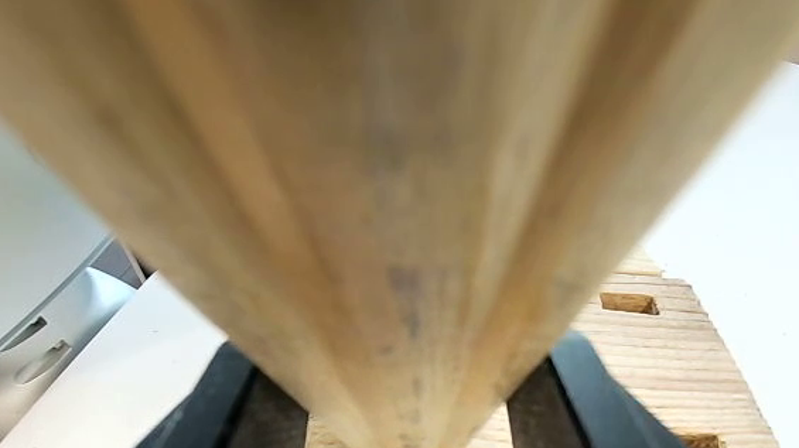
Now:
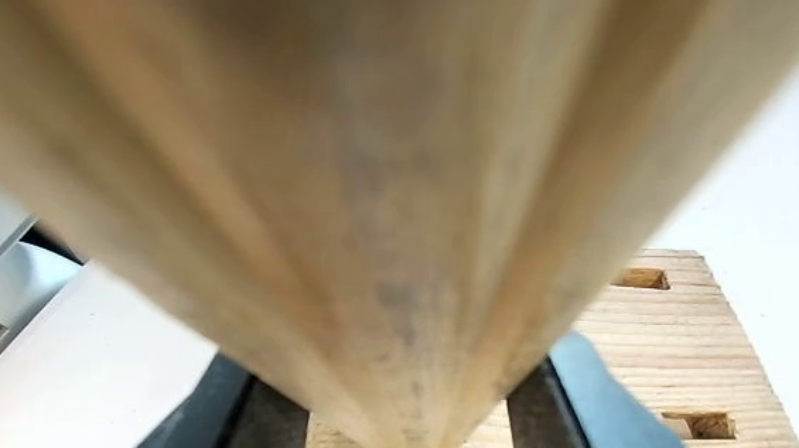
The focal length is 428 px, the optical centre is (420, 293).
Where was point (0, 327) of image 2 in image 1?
[63, 345]
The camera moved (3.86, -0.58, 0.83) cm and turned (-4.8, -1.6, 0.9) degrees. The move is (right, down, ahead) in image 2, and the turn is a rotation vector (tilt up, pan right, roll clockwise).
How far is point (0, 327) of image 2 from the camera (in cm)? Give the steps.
In image 1: (63, 345)
Lens distortion: small
Without the rotation = (63, 345) rotated by (4.8, 1.6, -0.9) degrees = (86, 313)
Parallax in x = 86 - 0 = 86 px
Pixels from centre = 86 - 420 = -334 px
Depth = (focal length * move right - pixels from centre * move ahead) / parallax = (428 * 3.86 - (-334) * 0.83) / 86 = (1652.08 - (-277.22)) / 86 = 1929.3 / 86 = 22.4 cm
